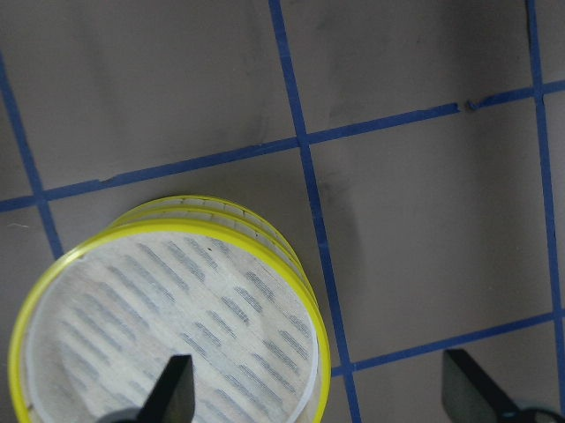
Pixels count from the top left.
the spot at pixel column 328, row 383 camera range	29 cm.
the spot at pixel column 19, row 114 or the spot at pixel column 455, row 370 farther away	The spot at pixel column 19, row 114.
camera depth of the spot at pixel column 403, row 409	44 cm.
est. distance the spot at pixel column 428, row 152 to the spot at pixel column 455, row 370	29 cm.
